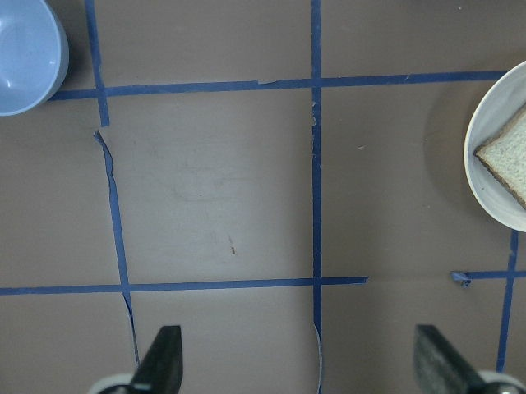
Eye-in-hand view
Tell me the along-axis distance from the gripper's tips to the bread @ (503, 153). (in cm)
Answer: 27.2 cm
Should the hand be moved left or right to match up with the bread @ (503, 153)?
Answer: right
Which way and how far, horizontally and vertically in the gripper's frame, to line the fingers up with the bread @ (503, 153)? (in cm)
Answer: 24.8 cm right; 7.7 cm up
